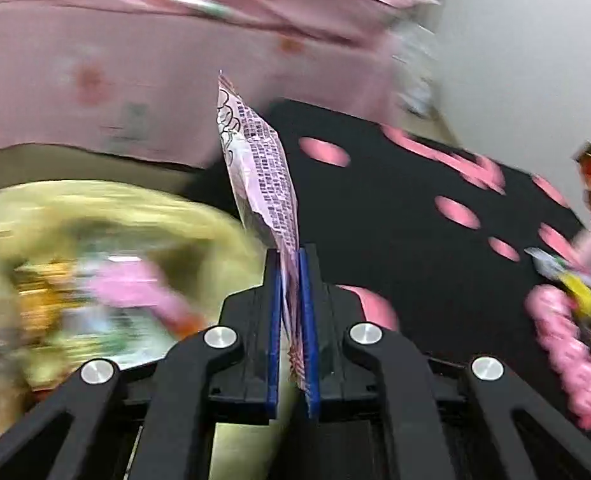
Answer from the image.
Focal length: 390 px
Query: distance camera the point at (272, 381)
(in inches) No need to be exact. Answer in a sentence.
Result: From the lens, the point at (272, 381) is about 3 in away.
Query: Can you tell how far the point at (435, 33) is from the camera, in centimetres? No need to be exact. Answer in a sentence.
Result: From where the picture was taken, the point at (435, 33) is about 194 cm away.
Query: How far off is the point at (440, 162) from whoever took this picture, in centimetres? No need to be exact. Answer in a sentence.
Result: The estimated depth of the point at (440, 162) from the camera is 50 cm.
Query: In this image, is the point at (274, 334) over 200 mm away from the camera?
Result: No.
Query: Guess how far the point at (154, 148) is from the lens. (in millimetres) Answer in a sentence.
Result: In camera coordinates, the point at (154, 148) has a depth of 608 mm.
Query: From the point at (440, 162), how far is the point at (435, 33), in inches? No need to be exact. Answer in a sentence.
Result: The 3D distance between the point at (440, 162) and the point at (435, 33) comes to 75 in.
